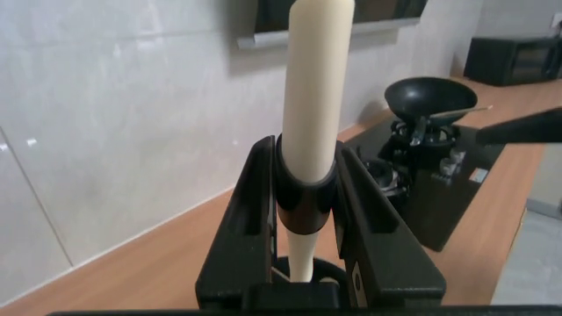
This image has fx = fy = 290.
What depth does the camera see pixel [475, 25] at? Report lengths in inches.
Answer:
70.1 inches from the camera.
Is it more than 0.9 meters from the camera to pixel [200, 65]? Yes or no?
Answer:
No.
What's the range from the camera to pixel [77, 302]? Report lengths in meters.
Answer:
0.479 meters from the camera.
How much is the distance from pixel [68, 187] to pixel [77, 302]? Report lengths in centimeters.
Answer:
They're about 20.5 centimeters apart.
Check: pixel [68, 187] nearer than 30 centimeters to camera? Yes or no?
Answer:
No.
